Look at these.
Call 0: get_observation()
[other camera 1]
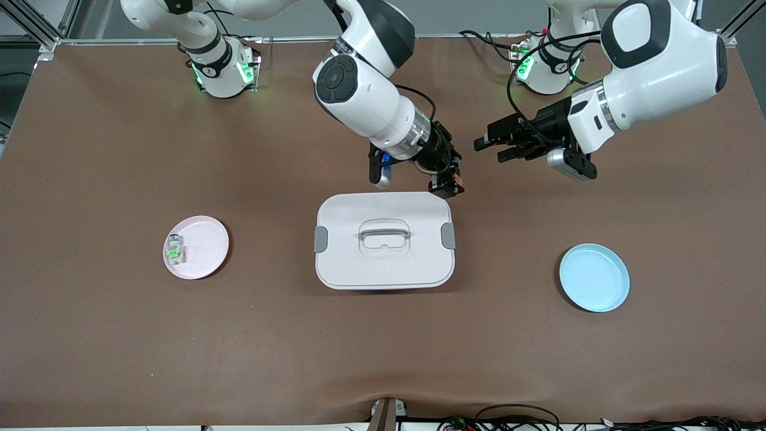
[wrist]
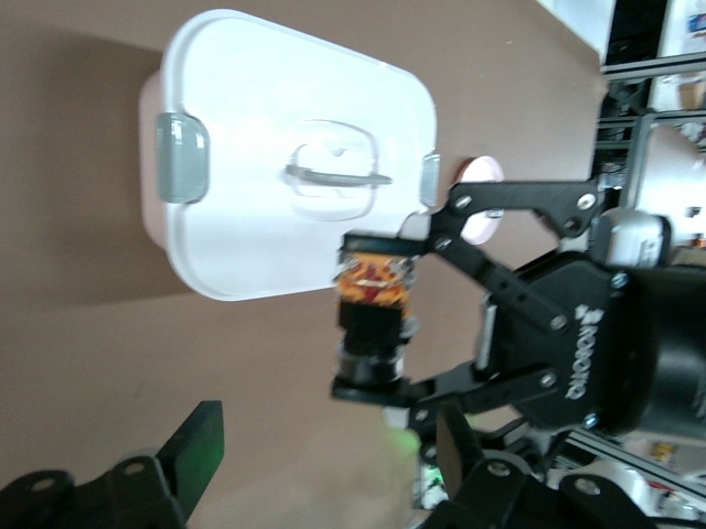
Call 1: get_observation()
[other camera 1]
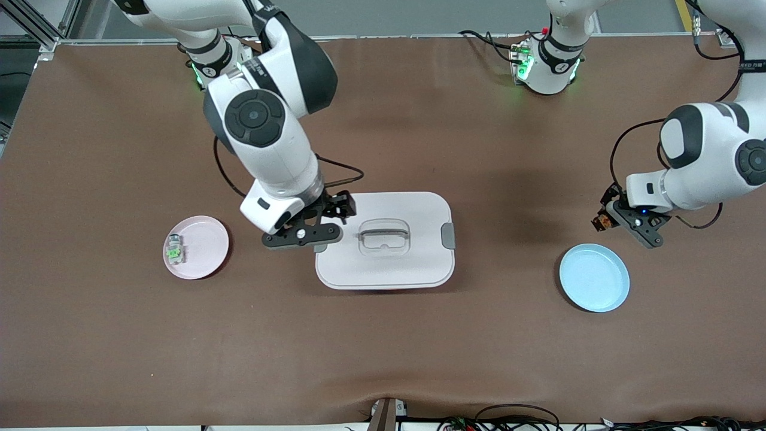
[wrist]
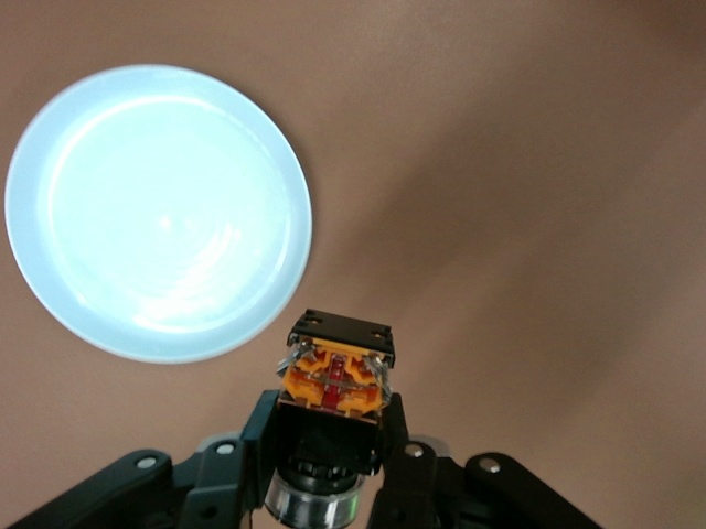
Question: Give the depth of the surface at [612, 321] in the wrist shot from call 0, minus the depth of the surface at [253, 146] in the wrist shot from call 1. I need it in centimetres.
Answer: -11 centimeters

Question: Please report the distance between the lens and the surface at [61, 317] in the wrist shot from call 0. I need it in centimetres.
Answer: 42 centimeters

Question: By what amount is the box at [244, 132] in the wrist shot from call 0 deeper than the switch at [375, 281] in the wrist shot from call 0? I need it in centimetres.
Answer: 18 centimeters

